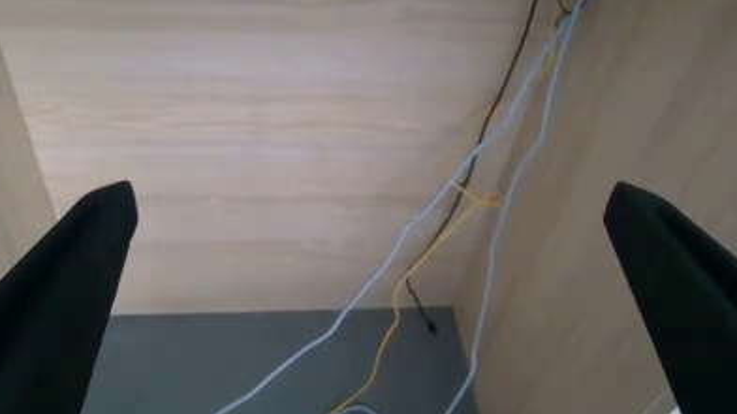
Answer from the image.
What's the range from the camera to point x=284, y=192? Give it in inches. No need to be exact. 41 in
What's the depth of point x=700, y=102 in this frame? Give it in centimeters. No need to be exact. 65 cm
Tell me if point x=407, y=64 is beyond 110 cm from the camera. no
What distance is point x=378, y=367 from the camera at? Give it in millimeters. 1204 mm
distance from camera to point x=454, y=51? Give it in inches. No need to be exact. 36 in
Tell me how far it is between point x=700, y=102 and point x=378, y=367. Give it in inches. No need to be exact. 30 in
